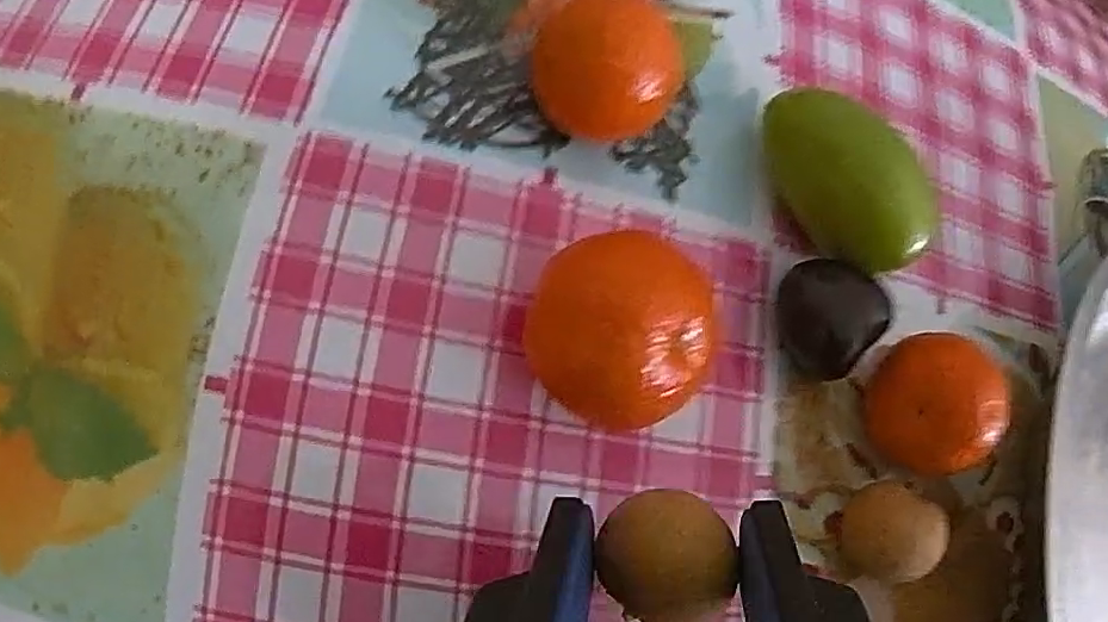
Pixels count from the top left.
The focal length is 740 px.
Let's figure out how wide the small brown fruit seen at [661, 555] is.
Approximately 2.3 cm

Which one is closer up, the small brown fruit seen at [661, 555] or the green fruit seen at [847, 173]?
The small brown fruit

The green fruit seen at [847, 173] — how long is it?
Approximately 5.5 cm

